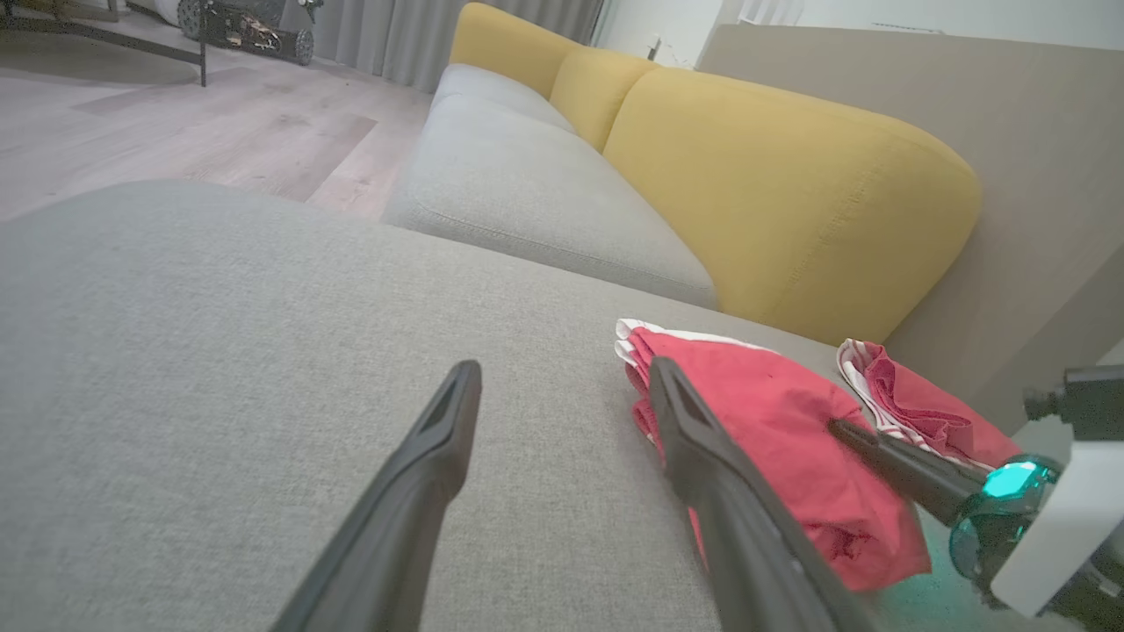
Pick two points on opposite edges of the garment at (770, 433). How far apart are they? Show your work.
True size ≈ 20.6 cm
Edges: (628, 333), (925, 544)
Size in pixels = √((925 − 628)² + (544 − 333)²) = 364 px
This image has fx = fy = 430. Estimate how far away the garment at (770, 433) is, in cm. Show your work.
Distance = focal length × true size ÷ size in pixels = 430 × 20.6 ÷ 364 = 24.3 cm
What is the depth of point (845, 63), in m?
1.039
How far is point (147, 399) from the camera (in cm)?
18.6
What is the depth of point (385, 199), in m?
1.372
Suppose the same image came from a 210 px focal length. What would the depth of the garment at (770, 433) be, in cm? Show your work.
Distance = focal length × true size ÷ size in pixels = 210 × 20.6 ÷ 364 = 11.9 cm
